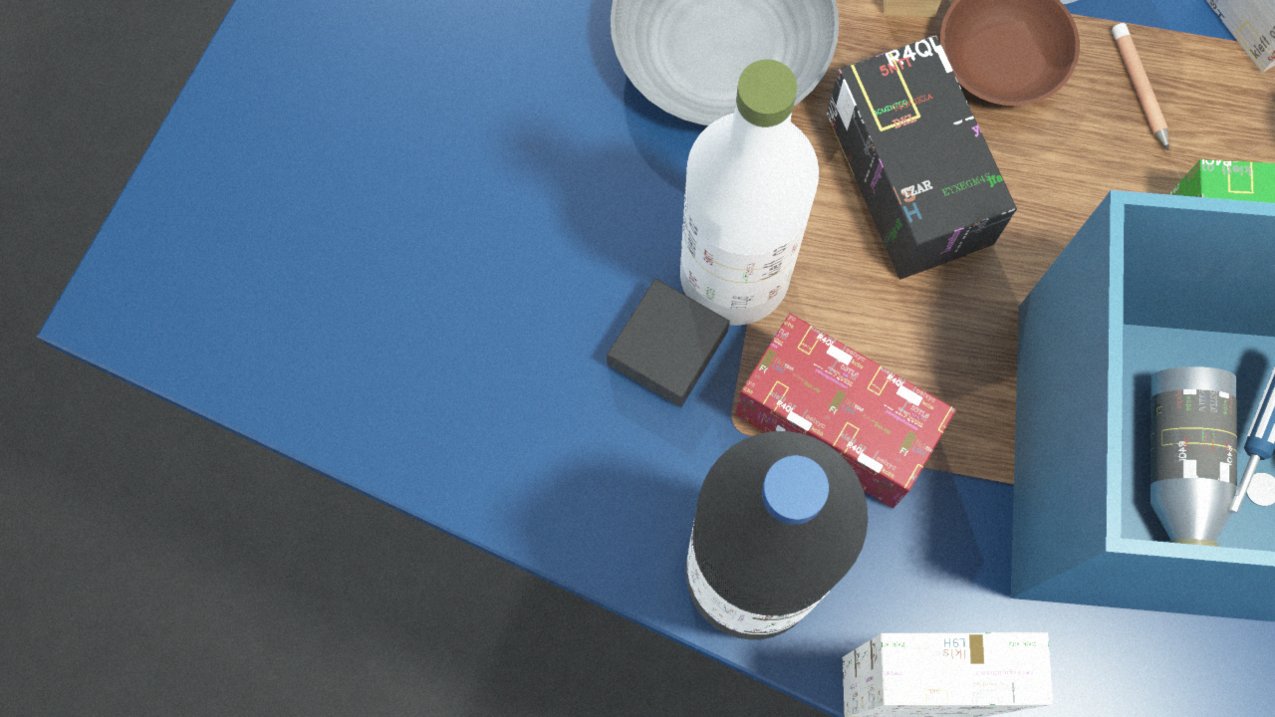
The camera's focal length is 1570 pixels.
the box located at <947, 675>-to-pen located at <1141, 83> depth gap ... 0.265 m
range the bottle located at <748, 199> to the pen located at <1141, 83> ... 0.391 m
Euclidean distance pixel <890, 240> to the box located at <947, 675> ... 0.338 m
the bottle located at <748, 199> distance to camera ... 0.871 m
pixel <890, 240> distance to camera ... 1.067 m
